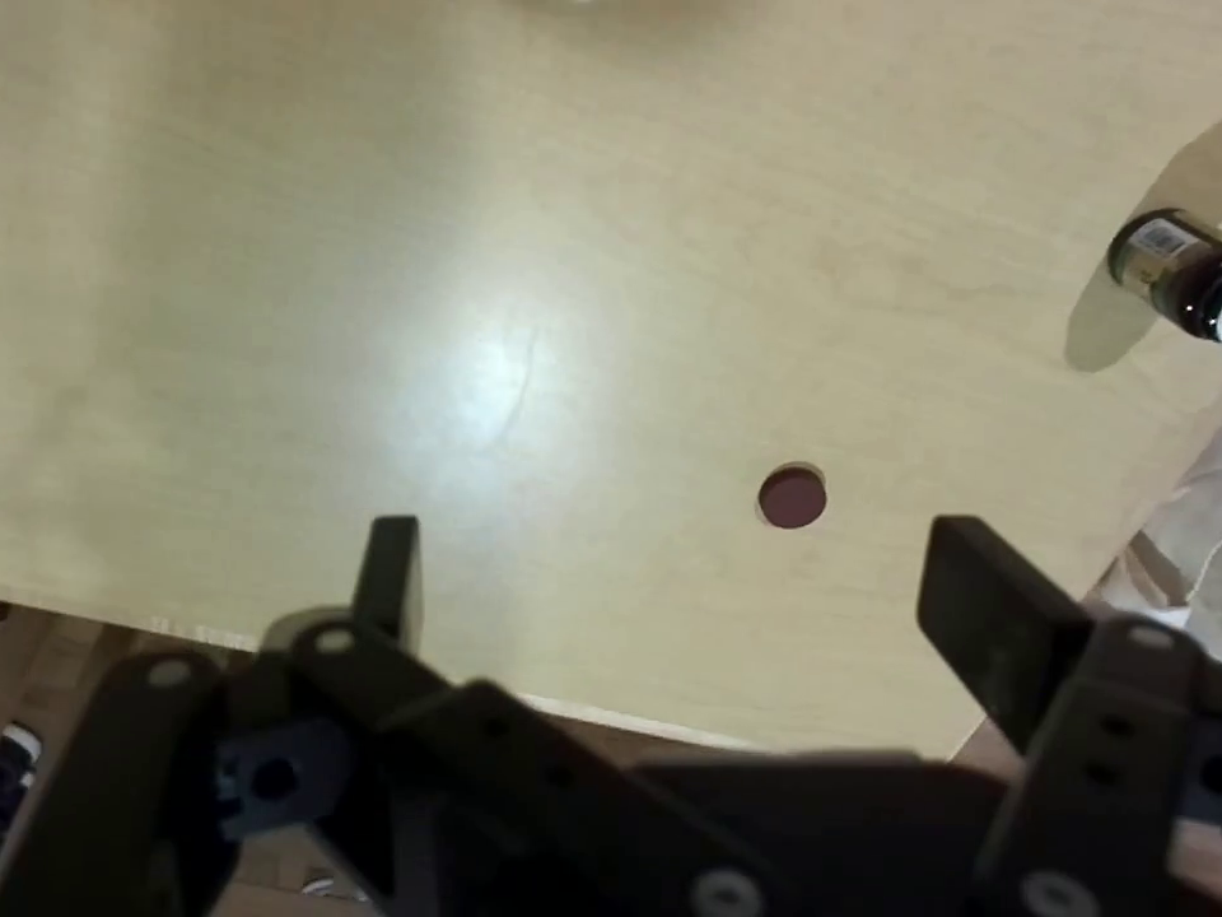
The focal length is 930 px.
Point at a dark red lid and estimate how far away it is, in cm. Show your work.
Position in the image: (791, 496)
Opposite edges: (758, 496), (828, 496)
Size in pixels = 828 - 758 = 70 px
Actual size: about 4.3 cm
Distance from the camera = focal length * actual size / size in pixels = 930 * 4.3 / 70 = 57.1 cm
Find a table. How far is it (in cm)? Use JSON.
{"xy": [229, 420], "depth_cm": 56.5}
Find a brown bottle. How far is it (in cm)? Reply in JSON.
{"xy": [1198, 274], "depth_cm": 44.4}
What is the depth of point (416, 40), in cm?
44.9
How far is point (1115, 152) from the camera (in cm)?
47.6
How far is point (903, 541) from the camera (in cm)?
61.1
